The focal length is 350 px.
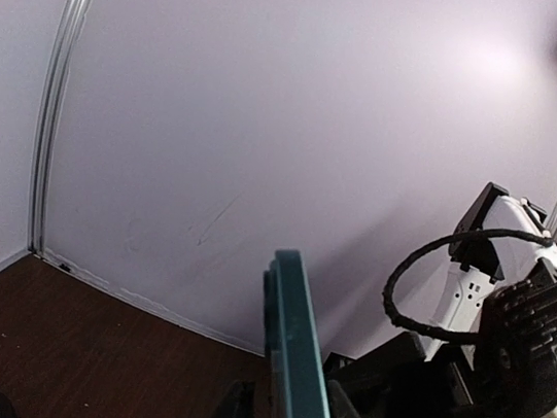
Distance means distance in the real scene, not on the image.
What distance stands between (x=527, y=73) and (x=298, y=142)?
1.463ft

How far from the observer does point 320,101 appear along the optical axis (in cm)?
54.8

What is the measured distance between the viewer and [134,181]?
2.041ft

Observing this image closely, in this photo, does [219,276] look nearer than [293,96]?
No

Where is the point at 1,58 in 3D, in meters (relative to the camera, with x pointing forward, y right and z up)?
(0.417, -0.465, 0.256)

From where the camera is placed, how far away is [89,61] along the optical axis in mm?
566

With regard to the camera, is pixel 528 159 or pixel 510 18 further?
pixel 528 159

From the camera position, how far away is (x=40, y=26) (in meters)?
0.474

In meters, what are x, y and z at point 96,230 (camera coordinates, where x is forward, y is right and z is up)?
(0.661, -0.384, -0.043)

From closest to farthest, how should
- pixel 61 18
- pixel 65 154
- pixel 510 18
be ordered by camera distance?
pixel 510 18
pixel 61 18
pixel 65 154

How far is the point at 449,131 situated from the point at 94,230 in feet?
2.342

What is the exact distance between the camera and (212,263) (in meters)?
0.648

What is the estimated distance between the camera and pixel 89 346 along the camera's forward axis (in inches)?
18.83

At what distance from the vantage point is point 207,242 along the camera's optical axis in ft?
2.093

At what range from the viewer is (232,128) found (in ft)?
1.891

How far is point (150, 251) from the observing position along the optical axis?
0.658 m

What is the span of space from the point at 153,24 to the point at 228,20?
13.9cm

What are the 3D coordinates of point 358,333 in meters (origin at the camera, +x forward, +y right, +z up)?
(0.655, 0.162, -0.249)

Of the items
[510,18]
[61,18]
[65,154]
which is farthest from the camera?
[65,154]

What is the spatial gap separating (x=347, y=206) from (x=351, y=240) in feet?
0.207

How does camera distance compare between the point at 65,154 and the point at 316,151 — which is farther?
the point at 65,154

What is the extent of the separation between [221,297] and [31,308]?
14.55 inches

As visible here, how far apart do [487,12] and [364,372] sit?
61.6 centimetres
